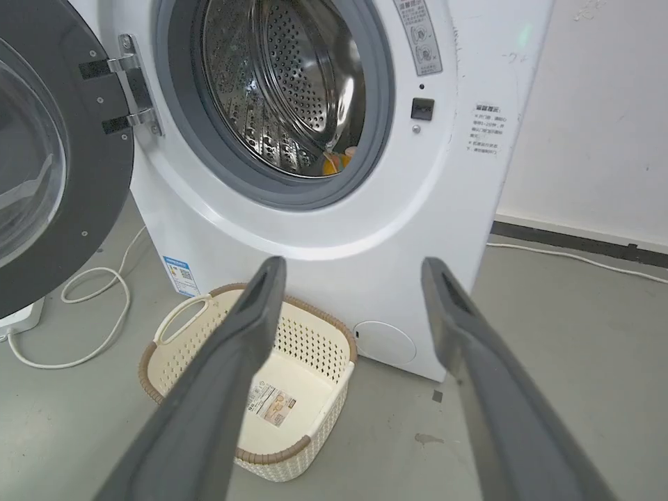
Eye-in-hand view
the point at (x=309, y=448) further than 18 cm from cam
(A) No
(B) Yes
B

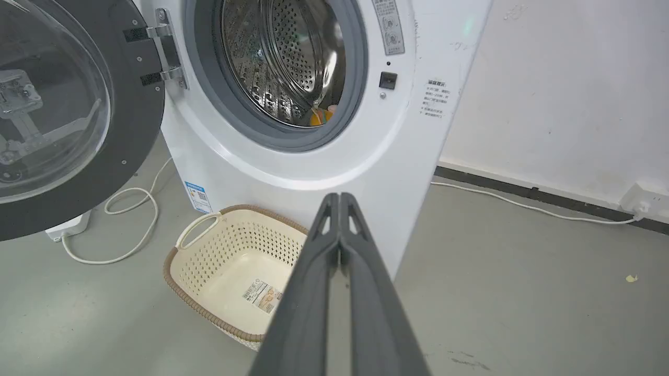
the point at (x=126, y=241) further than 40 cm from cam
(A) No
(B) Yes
B

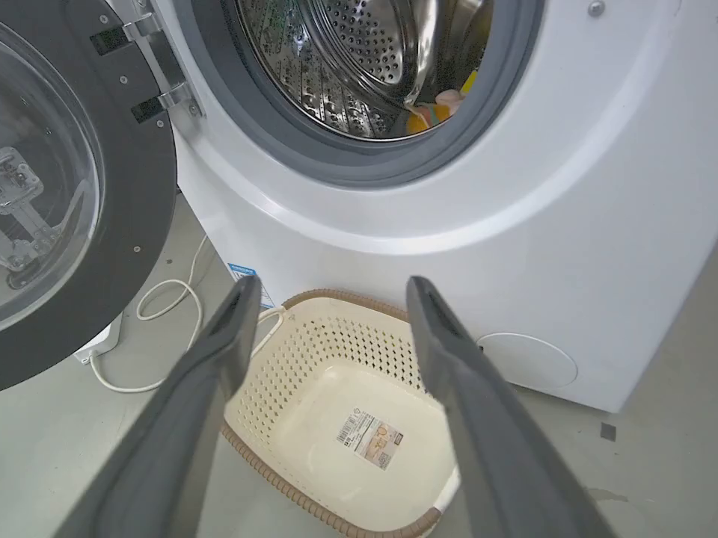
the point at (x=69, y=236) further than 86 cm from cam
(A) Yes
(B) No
B

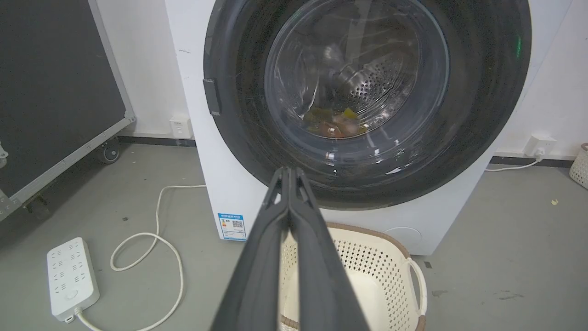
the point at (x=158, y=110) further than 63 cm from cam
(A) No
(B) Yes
B

